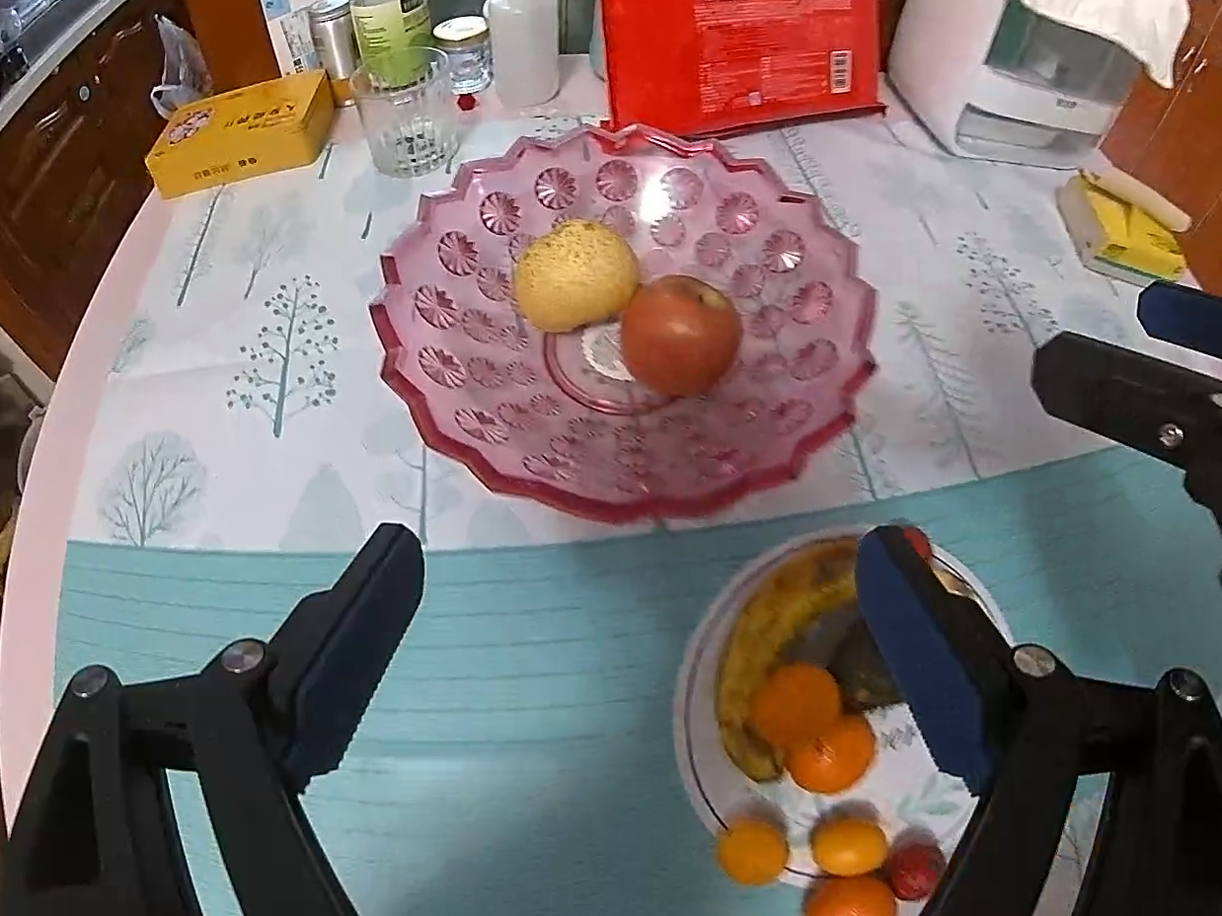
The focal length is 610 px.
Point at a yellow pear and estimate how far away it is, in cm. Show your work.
Pixel: (573, 275)
Edges: (512, 291), (635, 256)
Span in the image = sqrt((635 - 512)^2 + (291 - 256)^2) = 128 px
Real span: about 7.2 cm
Distance = focal length * real span / span in the image = 610 * 7.2 / 128 = 34.3 cm
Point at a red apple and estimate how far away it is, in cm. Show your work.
Pixel: (679, 335)
Edges: (627, 306), (730, 368)
Span in the image = sqrt((730 - 627)^2 + (368 - 306)^2) = 120 px
Real span: about 6.6 cm
Distance = focal length * real span / span in the image = 610 * 6.6 / 120 = 33.5 cm
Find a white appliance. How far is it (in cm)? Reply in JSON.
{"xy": [1020, 37], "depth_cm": 40.4}
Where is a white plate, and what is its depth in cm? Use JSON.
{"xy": [699, 737], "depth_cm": 25.5}
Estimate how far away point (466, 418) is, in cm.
29.3
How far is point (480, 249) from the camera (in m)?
0.37
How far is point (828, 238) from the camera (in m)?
0.35
